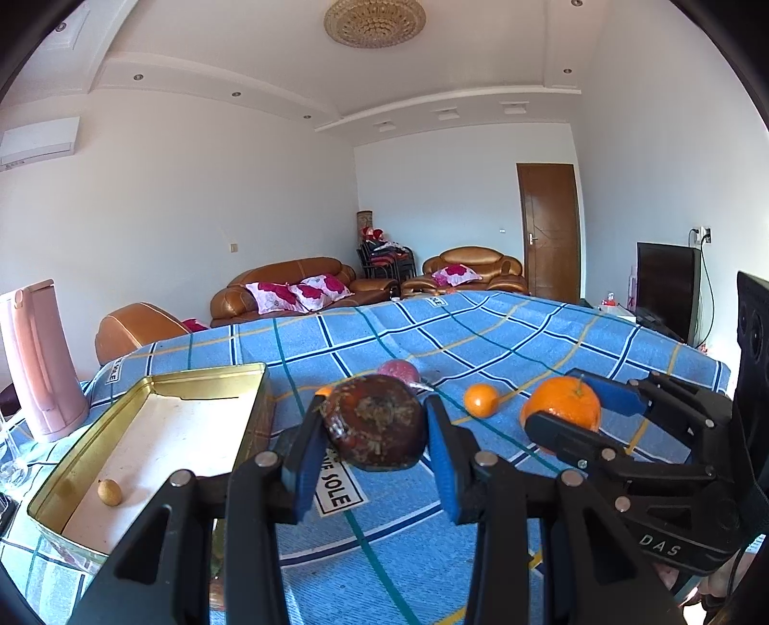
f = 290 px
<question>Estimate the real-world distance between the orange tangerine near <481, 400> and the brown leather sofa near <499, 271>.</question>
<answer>~355.4 cm</answer>
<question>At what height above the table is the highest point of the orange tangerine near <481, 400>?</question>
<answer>~2.6 cm</answer>
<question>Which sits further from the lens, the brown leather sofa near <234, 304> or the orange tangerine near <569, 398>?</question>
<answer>the brown leather sofa</answer>
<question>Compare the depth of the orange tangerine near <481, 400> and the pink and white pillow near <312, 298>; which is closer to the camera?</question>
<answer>the orange tangerine</answer>
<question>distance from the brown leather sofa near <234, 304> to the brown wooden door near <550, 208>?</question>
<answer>~411.7 cm</answer>
